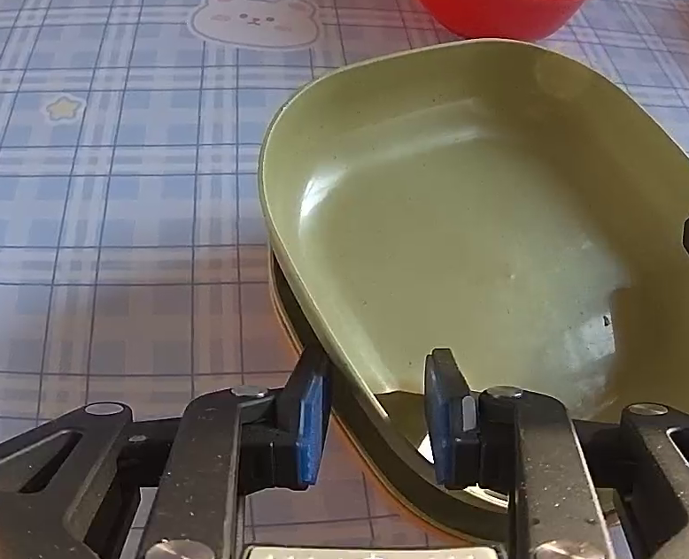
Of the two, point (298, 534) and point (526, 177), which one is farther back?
point (526, 177)
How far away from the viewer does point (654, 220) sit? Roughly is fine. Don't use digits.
eight inches
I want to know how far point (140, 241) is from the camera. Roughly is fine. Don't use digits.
nine inches
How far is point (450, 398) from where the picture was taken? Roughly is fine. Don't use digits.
four inches
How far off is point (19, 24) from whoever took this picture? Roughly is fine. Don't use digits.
eleven inches
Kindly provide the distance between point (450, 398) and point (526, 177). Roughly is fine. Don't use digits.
five inches
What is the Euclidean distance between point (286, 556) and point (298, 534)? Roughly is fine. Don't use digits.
four inches
